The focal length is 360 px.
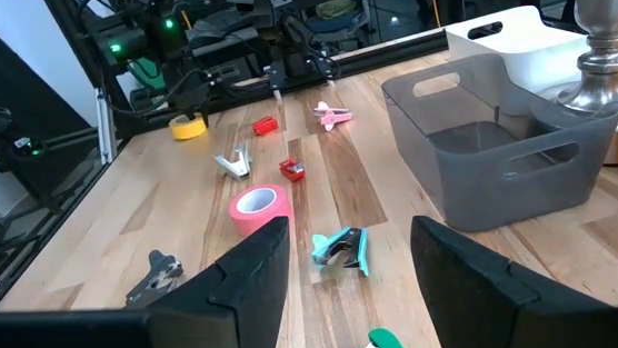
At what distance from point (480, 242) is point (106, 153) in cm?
63.7

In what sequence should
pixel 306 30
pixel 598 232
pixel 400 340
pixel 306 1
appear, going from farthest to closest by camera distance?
1. pixel 306 1
2. pixel 306 30
3. pixel 598 232
4. pixel 400 340

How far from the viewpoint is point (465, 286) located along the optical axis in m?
0.073

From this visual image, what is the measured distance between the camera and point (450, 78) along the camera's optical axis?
0.420 meters

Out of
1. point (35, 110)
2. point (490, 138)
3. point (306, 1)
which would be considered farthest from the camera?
point (35, 110)

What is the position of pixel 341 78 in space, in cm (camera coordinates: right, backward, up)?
(6.7, -72.3, 19.4)

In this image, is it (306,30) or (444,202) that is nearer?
(444,202)

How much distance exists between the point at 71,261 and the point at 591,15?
0.575 metres

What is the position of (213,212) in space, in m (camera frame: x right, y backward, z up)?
(-0.110, -0.422, -0.045)

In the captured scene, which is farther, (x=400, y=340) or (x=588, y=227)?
(x=588, y=227)

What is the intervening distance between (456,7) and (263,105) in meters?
2.487

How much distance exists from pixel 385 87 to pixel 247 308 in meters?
0.368

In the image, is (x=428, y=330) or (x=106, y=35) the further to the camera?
(x=106, y=35)

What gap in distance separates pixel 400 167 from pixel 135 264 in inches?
11.89

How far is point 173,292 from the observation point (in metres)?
0.064

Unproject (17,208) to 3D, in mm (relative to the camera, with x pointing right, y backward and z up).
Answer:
(-2128, -2684, -250)

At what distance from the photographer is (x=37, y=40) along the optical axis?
2.812 m

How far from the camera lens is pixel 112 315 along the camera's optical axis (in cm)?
3.6

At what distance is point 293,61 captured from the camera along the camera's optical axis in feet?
2.355

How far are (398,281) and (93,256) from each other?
13.32 inches

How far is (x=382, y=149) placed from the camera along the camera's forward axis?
1.463ft

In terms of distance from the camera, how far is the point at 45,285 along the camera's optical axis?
0.388 meters

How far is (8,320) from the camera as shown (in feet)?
0.119
